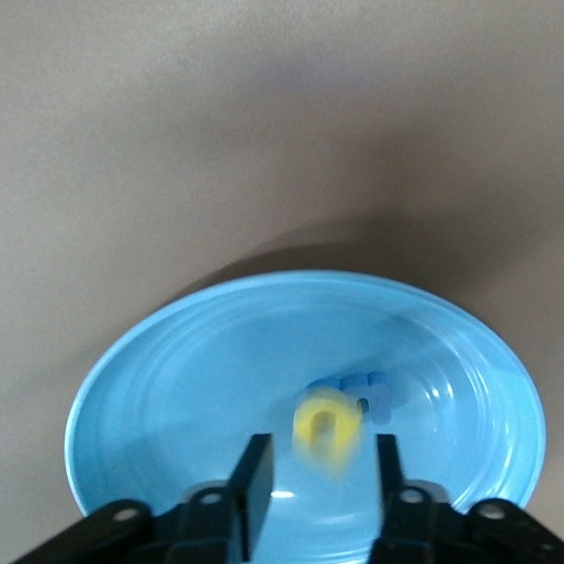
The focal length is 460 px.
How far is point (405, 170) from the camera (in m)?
0.164
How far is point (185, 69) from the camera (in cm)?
14.4
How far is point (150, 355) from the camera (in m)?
0.173
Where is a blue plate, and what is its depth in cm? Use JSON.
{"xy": [215, 370], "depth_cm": 18.9}
